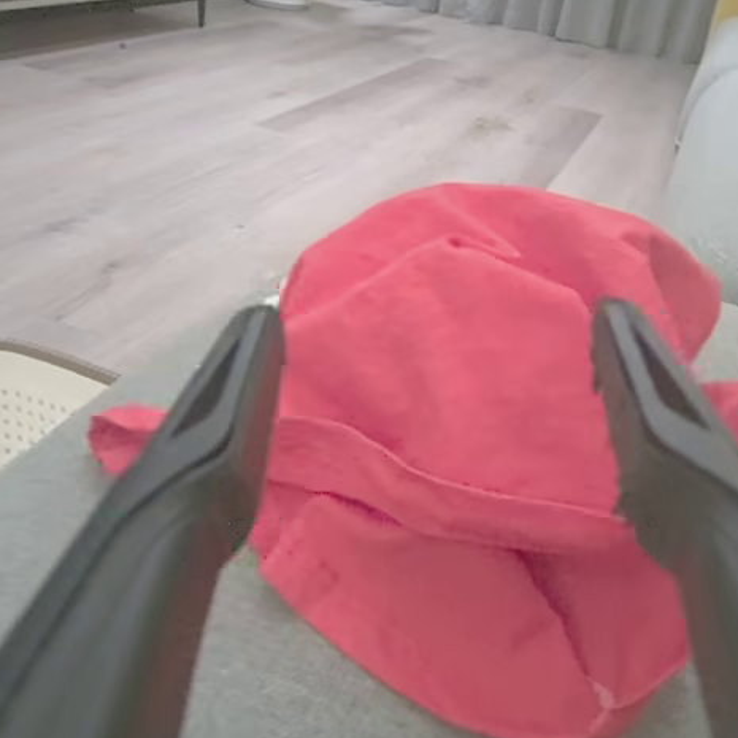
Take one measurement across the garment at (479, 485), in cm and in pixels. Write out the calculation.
Physical size ≈ 19.9 cm
Endpoints: (459, 723), (505, 187)
Size in the image = √((505 − 459)² + (723 − 187)²) = 538 px
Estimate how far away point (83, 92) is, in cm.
193.9
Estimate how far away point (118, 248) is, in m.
1.229
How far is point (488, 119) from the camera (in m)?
2.218
